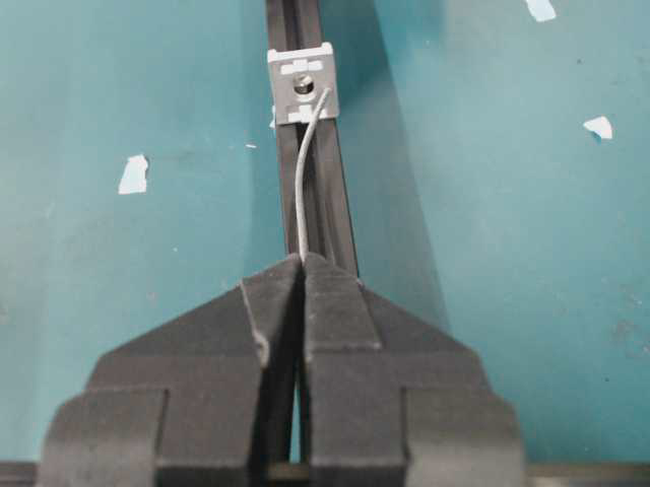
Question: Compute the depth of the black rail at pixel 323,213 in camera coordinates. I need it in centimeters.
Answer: Somewhere near 19.4cm.

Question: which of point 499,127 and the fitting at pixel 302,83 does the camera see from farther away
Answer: The more distant is point 499,127.

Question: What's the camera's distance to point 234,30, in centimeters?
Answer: It's roughly 29.4cm from the lens.

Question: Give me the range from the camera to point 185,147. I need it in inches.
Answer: Approximately 10.2in.

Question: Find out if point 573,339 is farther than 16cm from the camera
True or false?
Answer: true

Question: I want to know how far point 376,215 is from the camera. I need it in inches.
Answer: I'd say 9.3in.

